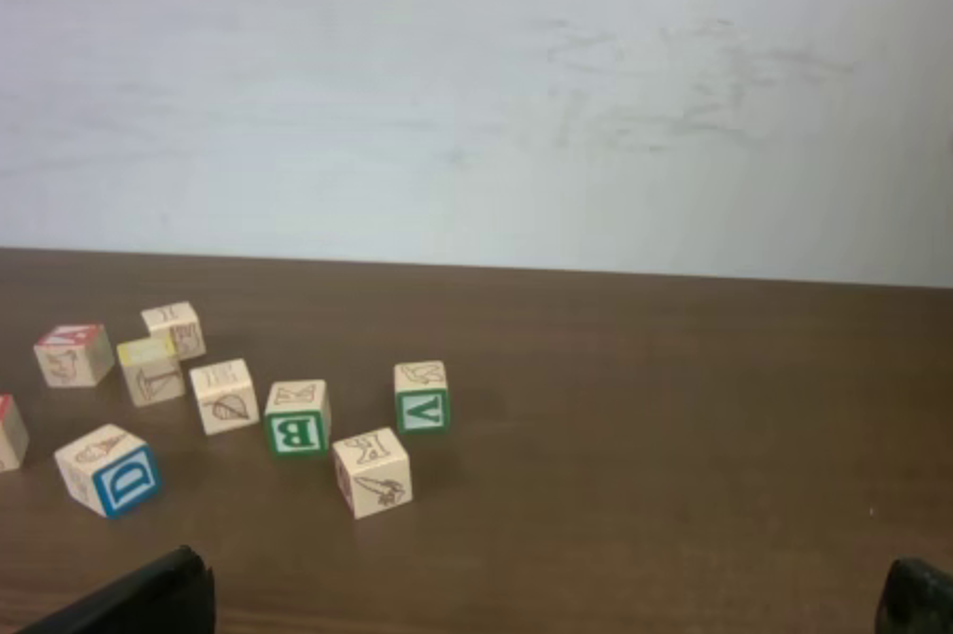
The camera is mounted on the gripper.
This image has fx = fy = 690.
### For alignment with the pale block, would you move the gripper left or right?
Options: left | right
left

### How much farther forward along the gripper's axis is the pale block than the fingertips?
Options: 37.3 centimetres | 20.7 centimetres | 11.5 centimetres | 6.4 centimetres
20.7 centimetres

